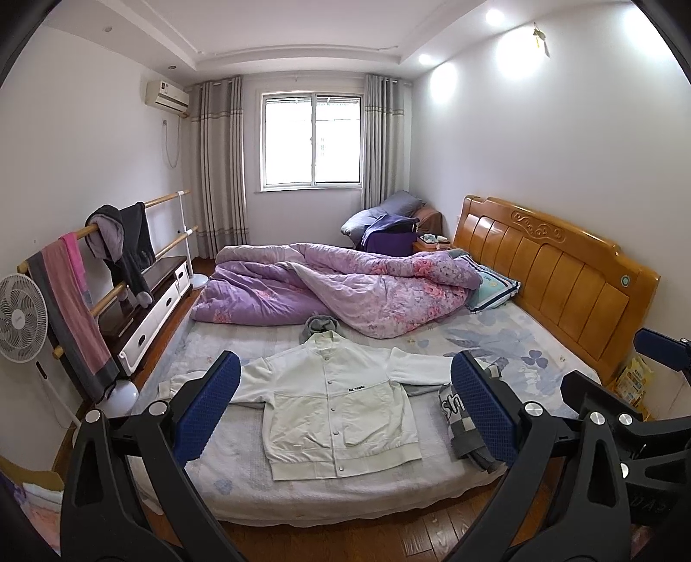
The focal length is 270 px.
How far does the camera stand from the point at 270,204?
283.4 centimetres

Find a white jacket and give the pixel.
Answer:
[337,415]

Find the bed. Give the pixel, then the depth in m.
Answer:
(497,342), 1.034 m

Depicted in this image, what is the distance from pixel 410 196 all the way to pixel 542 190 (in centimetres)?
162.1

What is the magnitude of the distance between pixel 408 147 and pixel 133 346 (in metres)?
3.20

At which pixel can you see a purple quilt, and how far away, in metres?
(346, 290), 1.248 metres

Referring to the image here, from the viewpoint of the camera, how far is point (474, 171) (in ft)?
5.64

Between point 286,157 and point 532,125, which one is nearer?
point 532,125

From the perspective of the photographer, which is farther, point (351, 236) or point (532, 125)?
point (351, 236)

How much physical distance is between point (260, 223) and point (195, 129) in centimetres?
137.0

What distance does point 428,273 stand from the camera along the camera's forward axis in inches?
49.55

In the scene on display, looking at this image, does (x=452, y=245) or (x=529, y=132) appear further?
(x=452, y=245)

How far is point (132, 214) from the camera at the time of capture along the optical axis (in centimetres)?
129.7

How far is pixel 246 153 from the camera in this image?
2.52m

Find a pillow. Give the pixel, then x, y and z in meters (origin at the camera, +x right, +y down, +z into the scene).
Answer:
(492, 285), at (0.798, 0.014, 1.295)

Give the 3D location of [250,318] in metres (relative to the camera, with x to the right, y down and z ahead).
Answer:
(-0.438, 0.161, 1.167)

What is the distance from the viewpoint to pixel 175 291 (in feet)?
6.15

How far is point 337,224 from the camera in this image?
9.988ft

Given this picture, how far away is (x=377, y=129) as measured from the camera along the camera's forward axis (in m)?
2.55

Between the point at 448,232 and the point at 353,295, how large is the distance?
141.7 cm

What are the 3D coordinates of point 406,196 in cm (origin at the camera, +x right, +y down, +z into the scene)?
(64.2, -91.9, 267.7)
